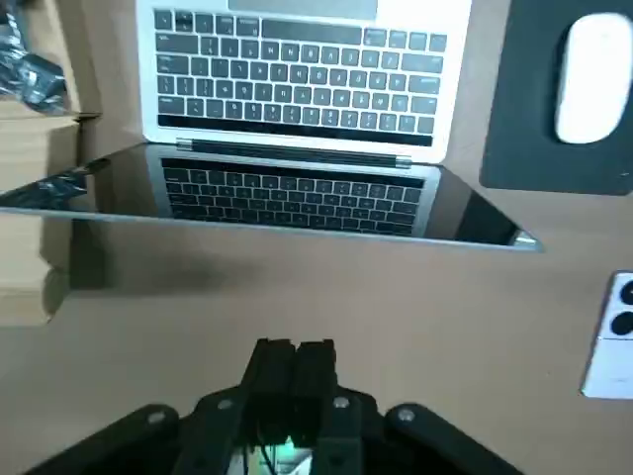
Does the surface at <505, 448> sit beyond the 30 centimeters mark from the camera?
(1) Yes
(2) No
(1)
